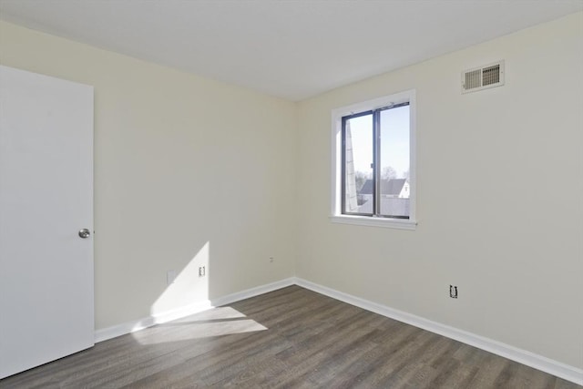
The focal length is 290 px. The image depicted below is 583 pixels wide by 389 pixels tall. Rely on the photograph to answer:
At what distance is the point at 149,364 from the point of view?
7.27 feet

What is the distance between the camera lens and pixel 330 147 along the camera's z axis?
12.3ft

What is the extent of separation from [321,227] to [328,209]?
27 cm

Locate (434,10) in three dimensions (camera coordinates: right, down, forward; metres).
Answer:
(0.98, -1.26, 2.01)

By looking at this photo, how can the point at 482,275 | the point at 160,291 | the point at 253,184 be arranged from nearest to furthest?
the point at 482,275
the point at 160,291
the point at 253,184

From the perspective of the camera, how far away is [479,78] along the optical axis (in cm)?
248

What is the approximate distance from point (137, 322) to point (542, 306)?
340 cm

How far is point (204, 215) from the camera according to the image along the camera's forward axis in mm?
3252

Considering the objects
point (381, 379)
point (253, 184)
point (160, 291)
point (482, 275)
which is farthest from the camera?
point (253, 184)

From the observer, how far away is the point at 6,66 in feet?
7.02

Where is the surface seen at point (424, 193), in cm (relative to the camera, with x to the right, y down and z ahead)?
(128, -1, 283)

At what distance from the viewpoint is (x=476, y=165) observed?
8.22ft

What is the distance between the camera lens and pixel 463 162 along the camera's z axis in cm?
258

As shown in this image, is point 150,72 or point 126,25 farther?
point 150,72

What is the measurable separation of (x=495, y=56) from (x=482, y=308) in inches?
82.5

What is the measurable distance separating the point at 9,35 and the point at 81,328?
2.30 m

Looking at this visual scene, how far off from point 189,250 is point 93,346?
3.66 ft

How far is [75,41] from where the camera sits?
2.43 m

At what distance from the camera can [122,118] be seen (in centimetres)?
269

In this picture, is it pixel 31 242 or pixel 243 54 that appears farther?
pixel 243 54

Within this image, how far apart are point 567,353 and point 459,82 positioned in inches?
87.9

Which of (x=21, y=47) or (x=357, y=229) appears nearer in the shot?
(x=21, y=47)

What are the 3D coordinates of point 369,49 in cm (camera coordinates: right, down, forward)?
(68, -127, 257)
